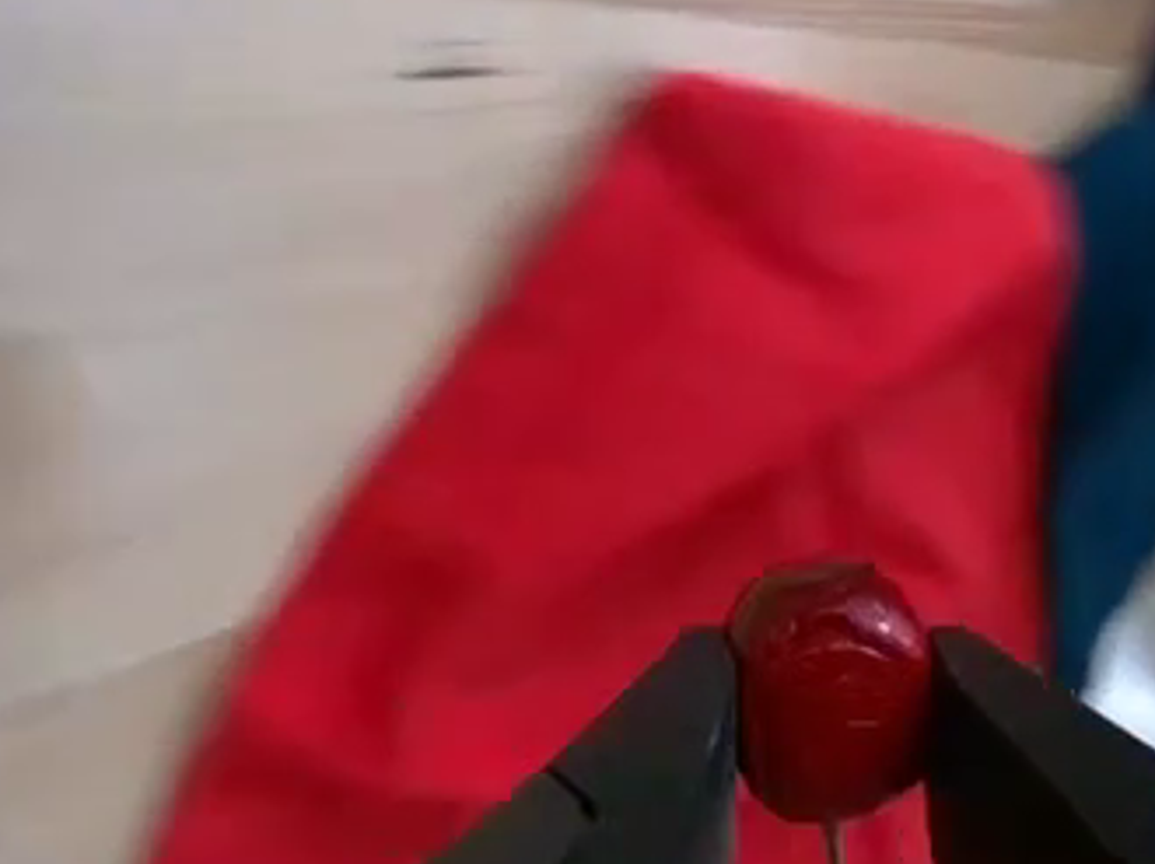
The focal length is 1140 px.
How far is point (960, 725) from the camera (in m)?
0.091
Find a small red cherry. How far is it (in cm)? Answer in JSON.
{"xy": [834, 694], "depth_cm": 9.9}
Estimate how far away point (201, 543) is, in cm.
15.6
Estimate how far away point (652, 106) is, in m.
0.200
